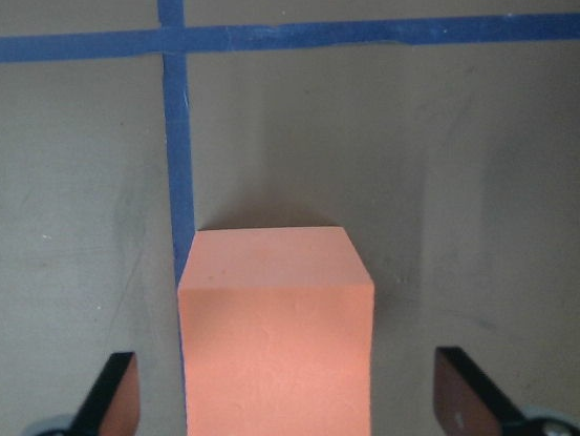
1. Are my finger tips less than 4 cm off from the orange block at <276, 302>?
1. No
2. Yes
2. Yes
